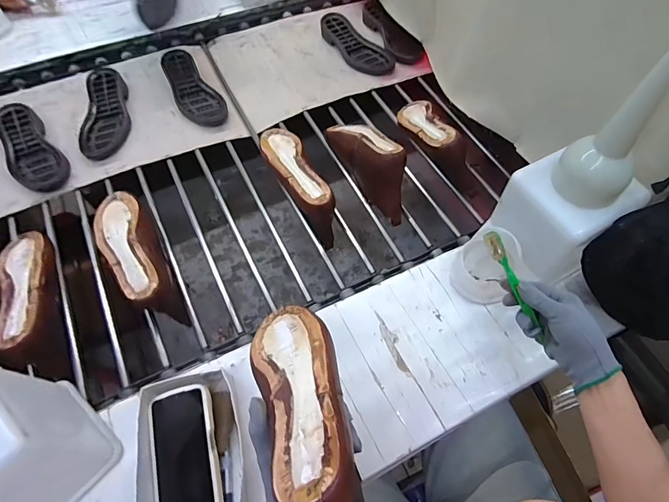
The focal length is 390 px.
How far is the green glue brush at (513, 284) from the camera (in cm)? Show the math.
Edge pixels: (488, 231), (543, 342)
Actual size parallel to the image plane ≈ 15.4 cm
Size in the image = √((543 − 488)² + (342 − 231)²) = 124 px
Distance from the camera = focal length × actual size ÷ size in the image = 390 × 15.4 ÷ 124 = 48.4 cm
